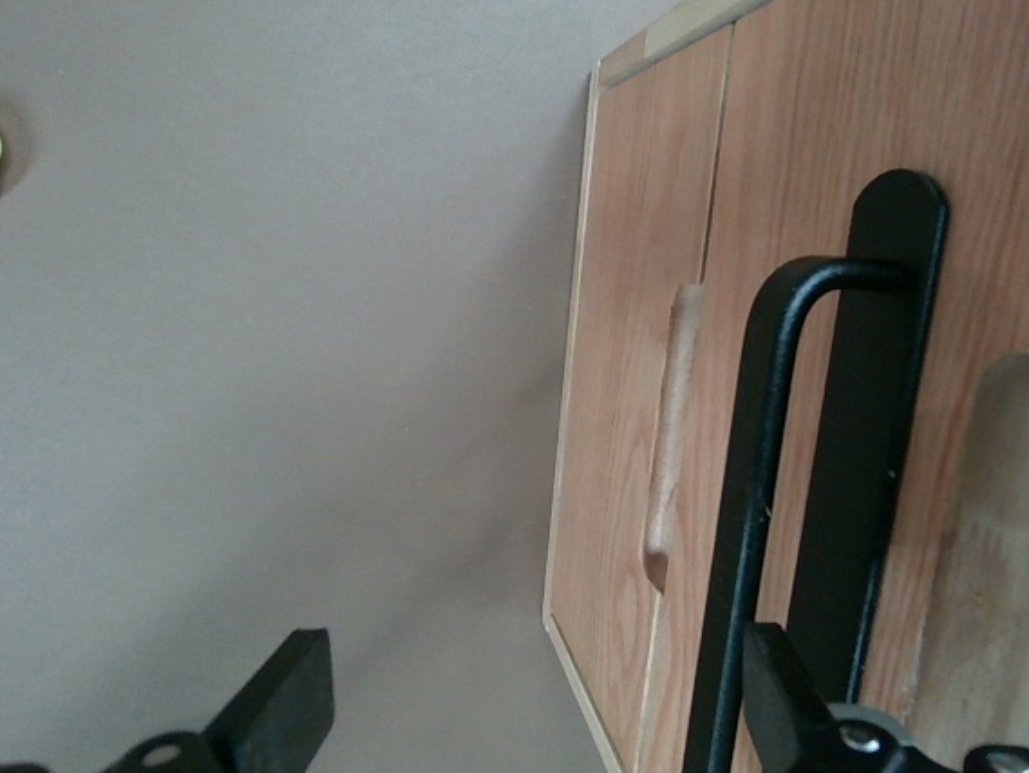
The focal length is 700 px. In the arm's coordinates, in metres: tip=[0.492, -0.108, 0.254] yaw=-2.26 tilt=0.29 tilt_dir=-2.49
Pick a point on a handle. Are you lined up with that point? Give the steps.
Handle: pixel (887, 277)
Spot straight below the gripper: (436, 377)
Offset right in the picture ≈ 0.079 m
Offset up in the picture ≈ 0.074 m
Picture right, in the arm's axes = (cos(yaw), sin(yaw)) = (cos(-2.26), sin(-2.26)) = (-0.636, -0.772)
Picture up, in the arm's axes = (-sin(yaw), cos(yaw)) = (0.772, -0.636)
Move = offset right * picture right + offset up * picture up = 0.079 * (-0.636, -0.772) + 0.074 * (0.772, -0.636) = (0.007, -0.108) m
New position = tip + move = (0.492, -0.108) + (0.007, -0.108) = (0.499, -0.216) m
Distance to move = sqrt(0.007^2 + (-0.108)^2) = 0.108 m
Lined up (within 0.02 m)? 0.108 >= 0.02, so no
